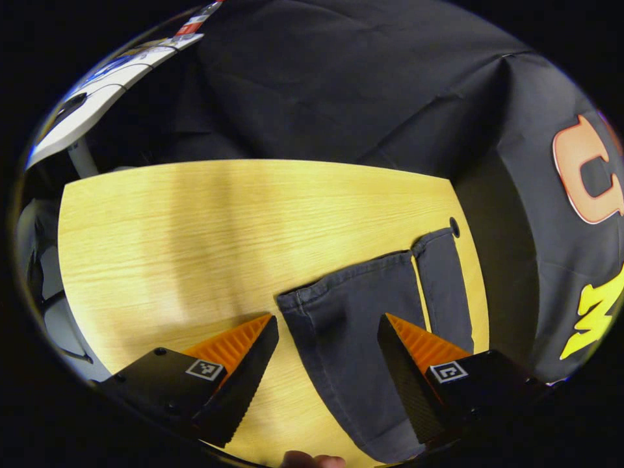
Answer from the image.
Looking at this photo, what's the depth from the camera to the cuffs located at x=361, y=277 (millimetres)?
204mm.
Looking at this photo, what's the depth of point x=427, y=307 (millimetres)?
264mm.
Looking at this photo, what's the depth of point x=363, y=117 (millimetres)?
501mm.
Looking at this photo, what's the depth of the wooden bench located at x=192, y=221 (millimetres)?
139mm.
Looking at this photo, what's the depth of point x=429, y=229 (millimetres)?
329mm.
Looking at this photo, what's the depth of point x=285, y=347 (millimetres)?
146mm.
